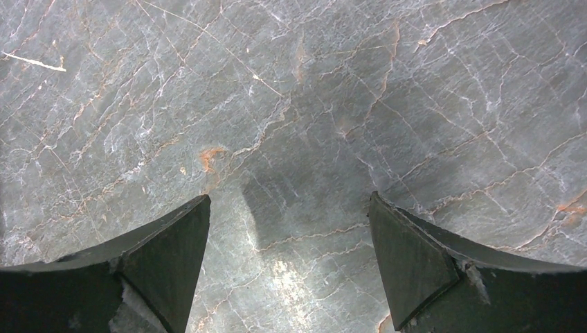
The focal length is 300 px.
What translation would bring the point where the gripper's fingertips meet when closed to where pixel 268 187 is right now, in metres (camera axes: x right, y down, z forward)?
(-0.011, -0.005, 0.020)

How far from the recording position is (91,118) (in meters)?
0.207

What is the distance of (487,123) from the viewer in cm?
13.8

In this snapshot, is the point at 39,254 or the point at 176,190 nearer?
the point at 176,190

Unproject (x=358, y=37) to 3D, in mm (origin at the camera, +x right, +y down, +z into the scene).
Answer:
(35, -67, 154)

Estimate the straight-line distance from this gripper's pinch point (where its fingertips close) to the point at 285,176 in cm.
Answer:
2.1

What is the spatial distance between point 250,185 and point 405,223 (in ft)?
0.311

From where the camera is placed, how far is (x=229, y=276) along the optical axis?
0.178 meters

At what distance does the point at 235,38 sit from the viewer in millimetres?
174

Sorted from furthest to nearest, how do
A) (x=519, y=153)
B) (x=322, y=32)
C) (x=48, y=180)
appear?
(x=48, y=180)
(x=322, y=32)
(x=519, y=153)

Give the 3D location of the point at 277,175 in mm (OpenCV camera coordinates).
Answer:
(-8, 5, 168)

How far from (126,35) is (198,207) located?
144mm

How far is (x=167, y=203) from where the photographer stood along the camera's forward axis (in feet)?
0.622

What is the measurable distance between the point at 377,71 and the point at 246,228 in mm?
112

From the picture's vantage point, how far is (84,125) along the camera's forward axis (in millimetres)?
209

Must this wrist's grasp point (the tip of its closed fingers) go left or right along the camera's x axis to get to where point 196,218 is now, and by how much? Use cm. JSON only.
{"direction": "left", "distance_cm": 3.9}

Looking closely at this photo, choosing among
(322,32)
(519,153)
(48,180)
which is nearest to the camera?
(519,153)

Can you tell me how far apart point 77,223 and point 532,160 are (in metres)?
0.276

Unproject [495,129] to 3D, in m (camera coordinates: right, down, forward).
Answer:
(0.094, -0.018, 0.137)

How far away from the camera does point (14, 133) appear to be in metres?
0.229

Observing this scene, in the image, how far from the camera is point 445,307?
0.075 meters

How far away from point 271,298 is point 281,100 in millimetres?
112

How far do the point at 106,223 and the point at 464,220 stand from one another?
21.9 centimetres

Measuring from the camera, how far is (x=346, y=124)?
0.157 metres

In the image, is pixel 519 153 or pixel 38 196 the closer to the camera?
pixel 519 153

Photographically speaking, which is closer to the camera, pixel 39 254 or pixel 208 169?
pixel 208 169

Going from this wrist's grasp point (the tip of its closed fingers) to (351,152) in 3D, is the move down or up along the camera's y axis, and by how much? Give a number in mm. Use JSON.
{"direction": "up", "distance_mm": 24}
